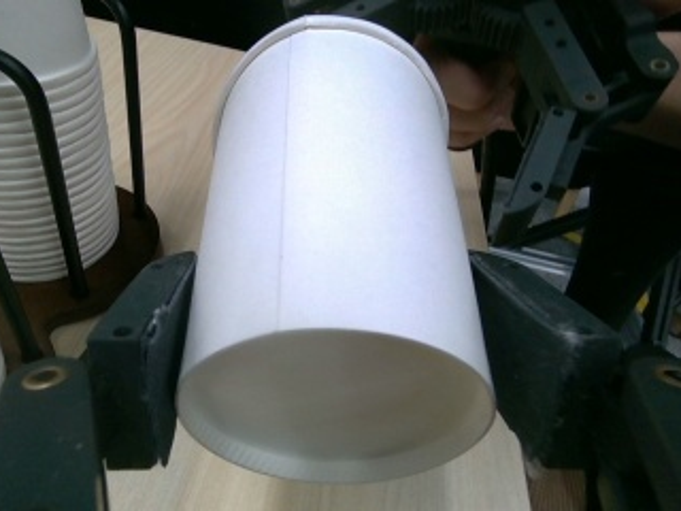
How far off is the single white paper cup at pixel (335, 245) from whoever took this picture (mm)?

67

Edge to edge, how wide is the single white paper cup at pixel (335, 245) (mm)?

46

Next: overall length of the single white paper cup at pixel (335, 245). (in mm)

96

